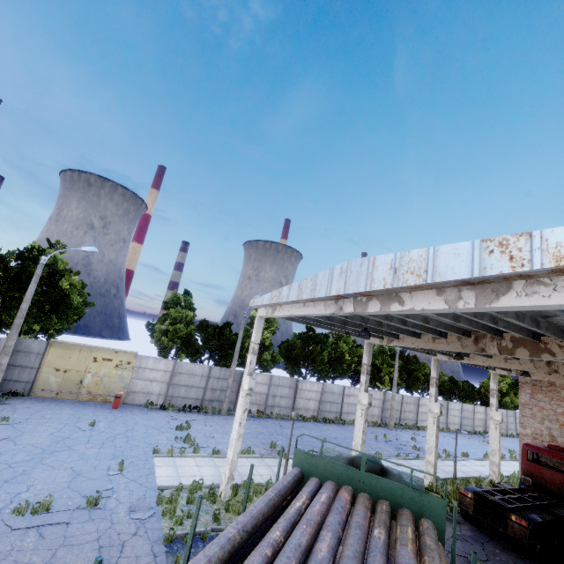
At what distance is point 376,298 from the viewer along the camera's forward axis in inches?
273

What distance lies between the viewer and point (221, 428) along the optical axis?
20.4 metres

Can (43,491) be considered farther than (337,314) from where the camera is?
Yes

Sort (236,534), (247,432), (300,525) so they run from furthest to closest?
(247,432) → (300,525) → (236,534)

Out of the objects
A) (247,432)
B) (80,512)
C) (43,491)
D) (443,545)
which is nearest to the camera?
(443,545)

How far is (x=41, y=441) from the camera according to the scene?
13.3 metres

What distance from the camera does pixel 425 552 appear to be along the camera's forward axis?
14.9 feet

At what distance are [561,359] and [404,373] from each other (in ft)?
120

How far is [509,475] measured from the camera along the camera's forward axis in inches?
856

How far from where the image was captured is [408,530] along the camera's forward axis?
495cm

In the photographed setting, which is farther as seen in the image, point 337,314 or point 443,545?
point 337,314

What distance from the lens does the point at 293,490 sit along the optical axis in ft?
19.6

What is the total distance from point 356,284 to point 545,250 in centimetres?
372

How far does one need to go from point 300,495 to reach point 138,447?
12960 mm

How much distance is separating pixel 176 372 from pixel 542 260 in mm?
24452

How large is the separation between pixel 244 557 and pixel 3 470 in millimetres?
12191

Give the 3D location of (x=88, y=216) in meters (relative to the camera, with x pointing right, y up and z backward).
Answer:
(-54.40, 18.46, -79.31)

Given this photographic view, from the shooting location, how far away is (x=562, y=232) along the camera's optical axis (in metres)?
3.72

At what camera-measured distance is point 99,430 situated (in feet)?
52.2

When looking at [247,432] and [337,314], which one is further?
[247,432]

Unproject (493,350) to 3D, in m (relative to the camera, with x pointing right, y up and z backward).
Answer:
(7.95, -2.57, -10.62)

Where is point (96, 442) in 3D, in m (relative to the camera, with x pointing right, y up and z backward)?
(-9.44, -8.18, -14.34)

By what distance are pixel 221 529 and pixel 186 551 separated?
25.7 ft
